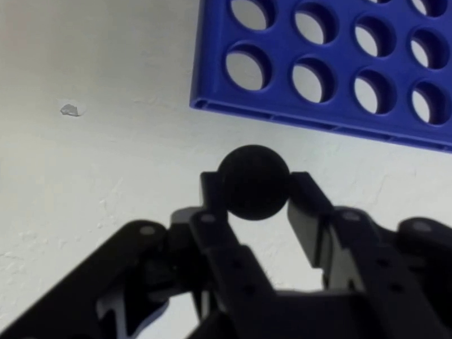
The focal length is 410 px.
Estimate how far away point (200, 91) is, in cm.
18.5
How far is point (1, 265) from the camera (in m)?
0.265
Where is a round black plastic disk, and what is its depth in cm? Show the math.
Pixel: (253, 183)
Edge pixels: (248, 145), (263, 219)
Apparent size = √((263 - 248)² + (219 - 145)²) = 76 px
Physical size ≈ 3.1 cm
Distance from the camera = focal length × physical size / apparent size = 410 × 3.1 / 76 = 16.7 cm
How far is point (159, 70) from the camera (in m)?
0.315
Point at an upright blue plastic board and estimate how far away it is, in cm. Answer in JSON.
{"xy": [346, 57], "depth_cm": 20.5}
